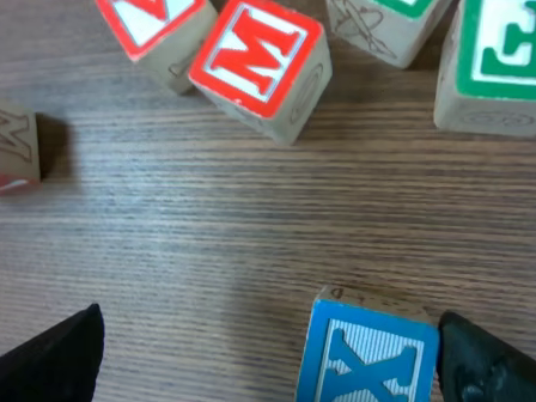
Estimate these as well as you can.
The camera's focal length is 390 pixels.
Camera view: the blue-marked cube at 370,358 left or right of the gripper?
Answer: right
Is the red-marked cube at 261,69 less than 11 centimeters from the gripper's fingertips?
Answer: yes
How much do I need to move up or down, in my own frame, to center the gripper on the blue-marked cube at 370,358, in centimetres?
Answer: 0.3 centimeters down
